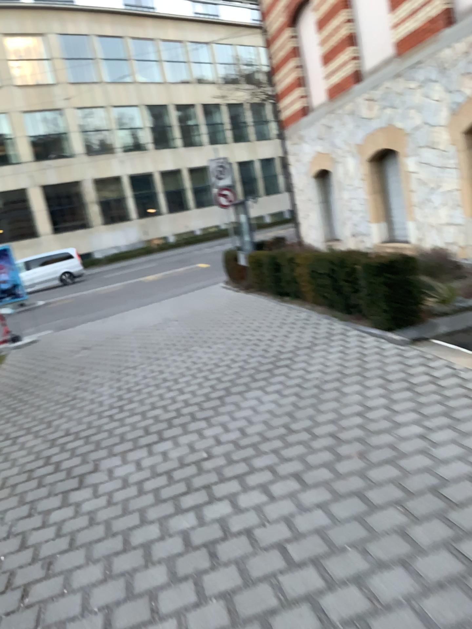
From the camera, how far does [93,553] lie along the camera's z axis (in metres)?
2.71

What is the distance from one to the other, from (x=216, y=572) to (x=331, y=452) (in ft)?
3.86

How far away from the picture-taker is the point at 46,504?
3412mm

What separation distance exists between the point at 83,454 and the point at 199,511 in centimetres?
157

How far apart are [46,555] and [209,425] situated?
1.64m

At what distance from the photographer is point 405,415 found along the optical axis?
3.51 m

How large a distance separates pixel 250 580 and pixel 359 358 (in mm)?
2987

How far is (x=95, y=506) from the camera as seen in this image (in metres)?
3.22

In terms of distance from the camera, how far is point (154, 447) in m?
3.94

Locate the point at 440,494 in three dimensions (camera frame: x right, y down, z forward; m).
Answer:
(0.98, 0.89, 2.52)

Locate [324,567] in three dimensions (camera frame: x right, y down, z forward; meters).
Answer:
(0.37, 1.07, 2.18)

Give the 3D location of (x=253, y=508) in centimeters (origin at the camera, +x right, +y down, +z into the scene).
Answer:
(10, 106, 278)

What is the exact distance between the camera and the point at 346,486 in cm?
279

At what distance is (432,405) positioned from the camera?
361 centimetres

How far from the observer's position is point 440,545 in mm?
2154

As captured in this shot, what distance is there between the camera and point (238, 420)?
414 cm
